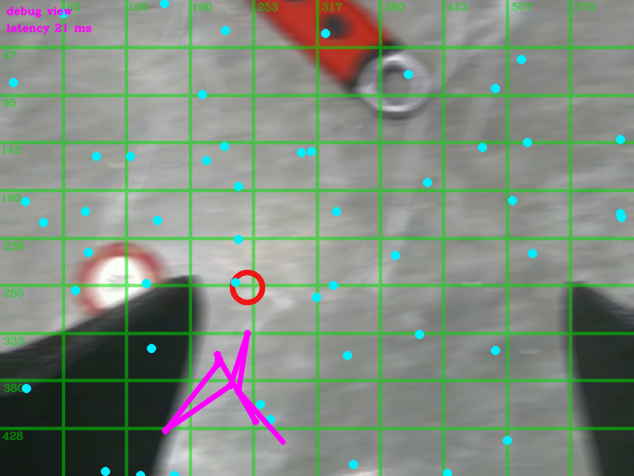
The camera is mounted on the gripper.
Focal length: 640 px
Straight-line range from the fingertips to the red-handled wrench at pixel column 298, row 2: 210 mm.
